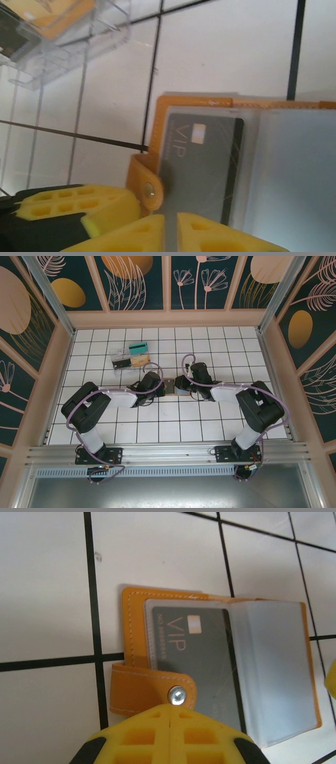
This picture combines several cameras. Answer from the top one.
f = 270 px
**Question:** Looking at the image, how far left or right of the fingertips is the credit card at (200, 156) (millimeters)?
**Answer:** Roughly 17 mm right for the credit card at (200, 156).

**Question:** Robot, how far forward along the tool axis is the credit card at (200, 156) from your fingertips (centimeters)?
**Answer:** Estimated 5.7 cm.

